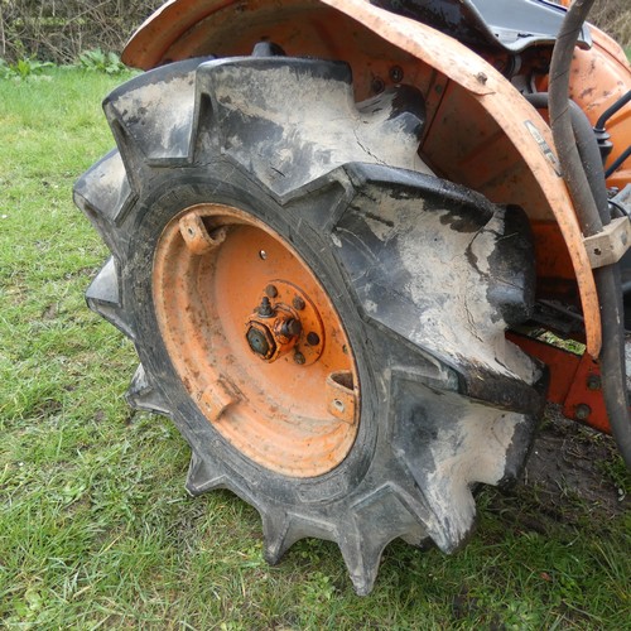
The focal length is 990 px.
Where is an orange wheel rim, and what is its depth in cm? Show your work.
Position in the image: (256, 340)
Edges: (183, 211), (327, 471)
Apparent size = sqrt((327 - 183)^2 + (471 - 211)^2) = 297 px
True size ≈ 51.0 cm
Distance from the camera = focal length * true size / apparent size = 990 * 51.0 / 297 = 170.0 cm
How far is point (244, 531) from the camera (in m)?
1.732
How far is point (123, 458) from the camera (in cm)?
188.5
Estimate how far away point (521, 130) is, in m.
1.242
